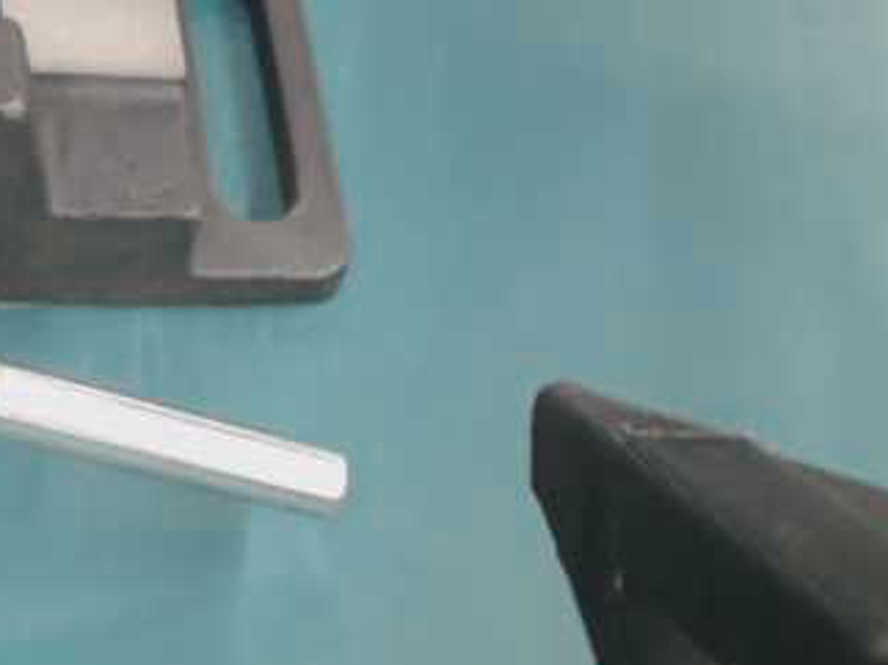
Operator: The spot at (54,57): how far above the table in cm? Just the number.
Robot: 2.7
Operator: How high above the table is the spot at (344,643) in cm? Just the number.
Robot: 0.0
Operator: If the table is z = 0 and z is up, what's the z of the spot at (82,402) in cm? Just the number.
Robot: 3.8
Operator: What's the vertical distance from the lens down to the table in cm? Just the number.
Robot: 25.5
